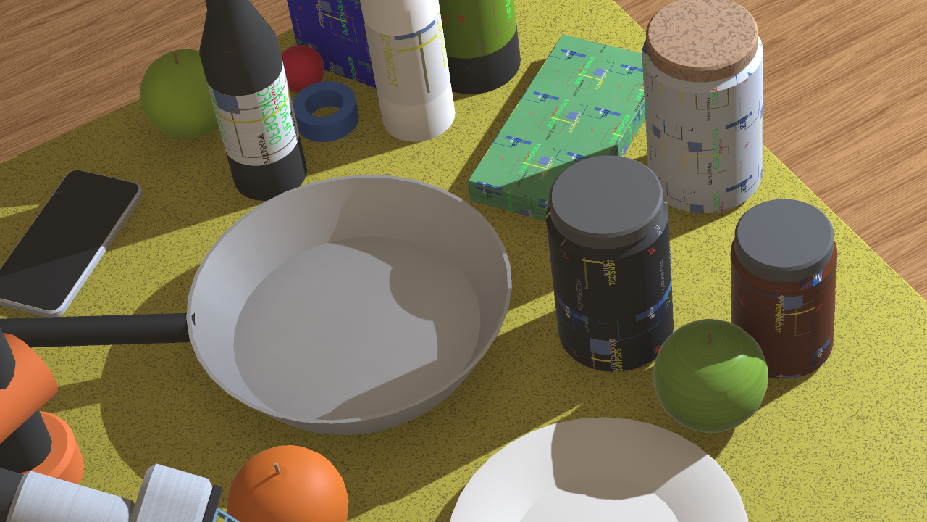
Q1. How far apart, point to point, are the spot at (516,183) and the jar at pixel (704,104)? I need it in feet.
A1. 0.6 feet

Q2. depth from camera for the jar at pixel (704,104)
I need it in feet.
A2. 4.8 feet

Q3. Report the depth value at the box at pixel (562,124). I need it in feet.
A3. 5.3 feet

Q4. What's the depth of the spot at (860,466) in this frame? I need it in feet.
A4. 4.6 feet

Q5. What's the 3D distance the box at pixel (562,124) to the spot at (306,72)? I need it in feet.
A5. 0.7 feet

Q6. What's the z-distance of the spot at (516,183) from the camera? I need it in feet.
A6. 5.2 feet

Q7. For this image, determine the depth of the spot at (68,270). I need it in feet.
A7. 5.2 feet

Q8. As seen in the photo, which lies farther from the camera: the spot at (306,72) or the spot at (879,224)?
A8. the spot at (879,224)

